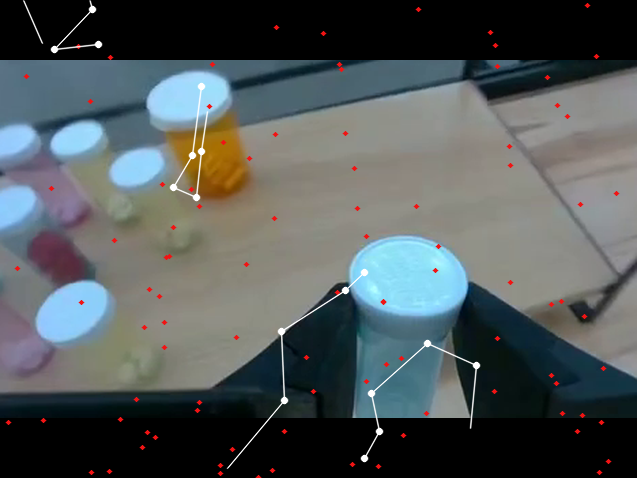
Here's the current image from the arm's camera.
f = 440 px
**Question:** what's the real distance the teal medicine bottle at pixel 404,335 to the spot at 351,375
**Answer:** ~13 mm

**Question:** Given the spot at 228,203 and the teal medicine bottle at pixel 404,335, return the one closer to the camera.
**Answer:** the teal medicine bottle at pixel 404,335

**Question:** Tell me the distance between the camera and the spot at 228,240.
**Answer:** ~273 mm

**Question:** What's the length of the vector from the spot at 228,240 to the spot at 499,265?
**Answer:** ~160 mm

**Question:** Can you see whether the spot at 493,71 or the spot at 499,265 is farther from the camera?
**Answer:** the spot at 493,71

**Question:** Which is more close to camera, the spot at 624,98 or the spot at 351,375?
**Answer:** the spot at 351,375

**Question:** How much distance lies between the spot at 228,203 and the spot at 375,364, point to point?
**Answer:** ~209 mm

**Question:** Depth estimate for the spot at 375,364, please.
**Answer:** ~101 mm

